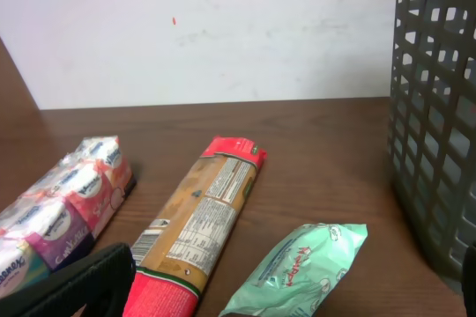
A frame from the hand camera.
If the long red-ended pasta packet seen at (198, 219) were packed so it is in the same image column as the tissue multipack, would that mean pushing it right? no
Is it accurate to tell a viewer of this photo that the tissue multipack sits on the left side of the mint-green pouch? yes
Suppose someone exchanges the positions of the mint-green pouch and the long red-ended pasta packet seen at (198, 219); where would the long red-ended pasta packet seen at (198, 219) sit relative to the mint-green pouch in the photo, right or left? right
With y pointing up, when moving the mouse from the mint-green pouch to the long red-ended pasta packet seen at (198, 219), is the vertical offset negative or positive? positive
